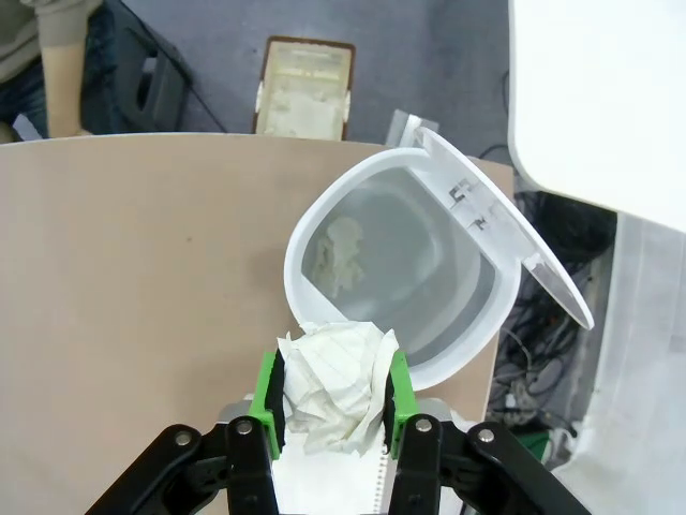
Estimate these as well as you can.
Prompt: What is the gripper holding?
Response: A crumpled white paper

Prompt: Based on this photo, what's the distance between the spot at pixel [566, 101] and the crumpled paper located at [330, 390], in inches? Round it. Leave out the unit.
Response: 16

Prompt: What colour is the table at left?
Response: Light brown

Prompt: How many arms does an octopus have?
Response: Eight

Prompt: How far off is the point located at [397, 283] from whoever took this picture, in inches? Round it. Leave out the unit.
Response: 13

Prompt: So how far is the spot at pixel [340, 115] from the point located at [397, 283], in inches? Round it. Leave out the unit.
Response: 33

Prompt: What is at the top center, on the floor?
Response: It is a pale rectangular container with a brown rim.

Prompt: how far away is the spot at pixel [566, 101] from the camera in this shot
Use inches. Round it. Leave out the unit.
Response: 14

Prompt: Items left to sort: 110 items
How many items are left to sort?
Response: 110 items

